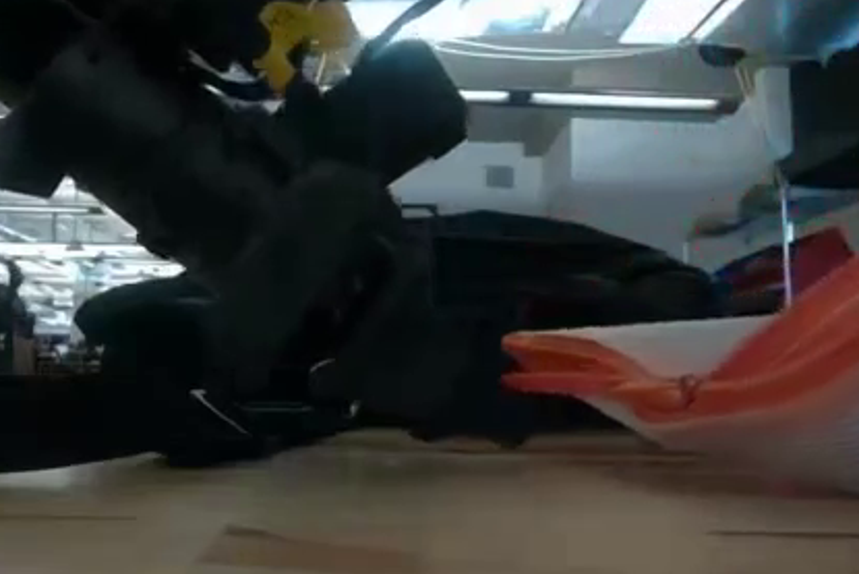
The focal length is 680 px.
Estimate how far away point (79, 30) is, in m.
0.27
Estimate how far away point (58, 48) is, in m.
0.26
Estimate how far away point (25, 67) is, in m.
0.25
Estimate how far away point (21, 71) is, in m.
0.25
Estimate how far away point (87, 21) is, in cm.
27.0
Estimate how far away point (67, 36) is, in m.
0.26
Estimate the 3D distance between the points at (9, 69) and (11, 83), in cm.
0.8
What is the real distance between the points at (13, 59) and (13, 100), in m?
0.03
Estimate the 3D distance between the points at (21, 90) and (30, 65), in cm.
1.3
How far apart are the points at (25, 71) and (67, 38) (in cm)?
2.1
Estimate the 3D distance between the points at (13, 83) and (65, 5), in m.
0.04
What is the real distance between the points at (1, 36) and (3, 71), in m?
0.01
